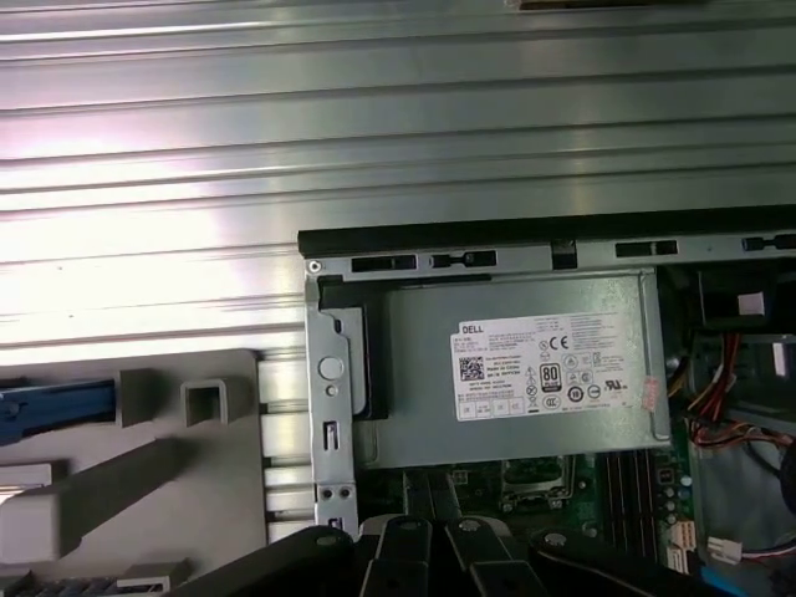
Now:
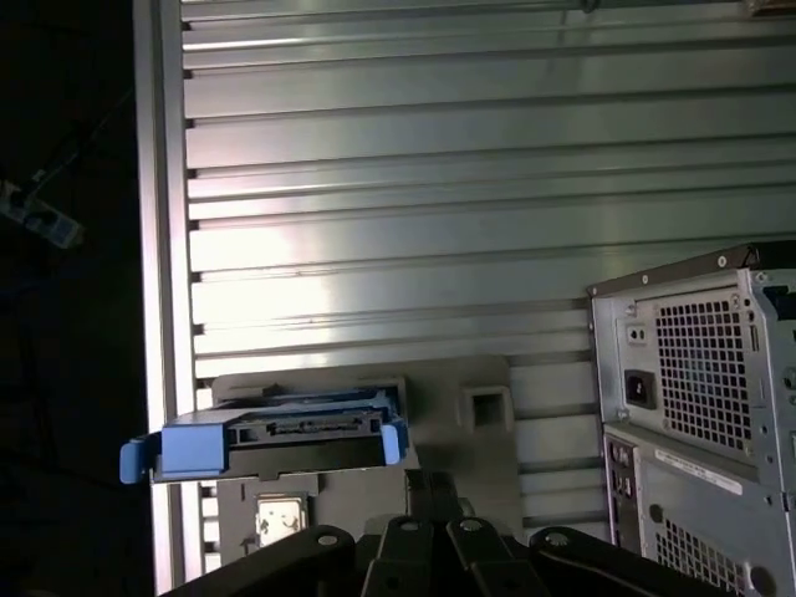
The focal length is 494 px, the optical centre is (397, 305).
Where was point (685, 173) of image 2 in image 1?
[446, 166]
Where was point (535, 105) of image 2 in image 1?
[294, 98]
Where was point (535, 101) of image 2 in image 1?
[294, 94]
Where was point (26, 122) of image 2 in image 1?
out of view
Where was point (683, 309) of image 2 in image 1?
hidden
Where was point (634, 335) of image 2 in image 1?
hidden
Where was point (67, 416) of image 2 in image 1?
out of view
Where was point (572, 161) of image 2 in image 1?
[330, 154]
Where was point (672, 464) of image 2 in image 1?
hidden
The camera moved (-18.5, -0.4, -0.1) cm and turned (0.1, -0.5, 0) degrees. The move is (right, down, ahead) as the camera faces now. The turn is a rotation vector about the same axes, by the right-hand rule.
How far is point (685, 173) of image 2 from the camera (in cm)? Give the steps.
In image 1: (446, 166)
Lens distortion: small
Without the rotation = (446, 166) rotated by (-0.1, 0.5, 0) degrees = (450, 167)
Shift in x = 450 − 685 = -235 px
Pixels from centre = 450 − 397 = 53 px
Depth = (focal length × move right − pixels from centre × move ahead) ÷ shift = (494 × (-18.5) − 53 × (-0.1)) ÷ (-235) = (-9139 − (-5.3)) ÷ (-235) = -9133.7 ÷ (-235) = 38.9 cm
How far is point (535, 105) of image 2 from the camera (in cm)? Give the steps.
In image 1: (294, 98)
Lens distortion: small
Without the rotation = (294, 98) rotated by (-0.1, 0.5, 0) degrees = (299, 99)
Shift in x = 299 − 535 = -236 px
Pixels from centre = 299 − 397 = -98 px
Depth = (focal length × move right − pixels from centre × move ahead) ÷ shift = (494 × (-18.5) − (-98) × (-0.1)) ÷ (-236) = (-9139 − 9.8) ÷ (-236) = -9148.8 ÷ (-236) = 38.8 cm
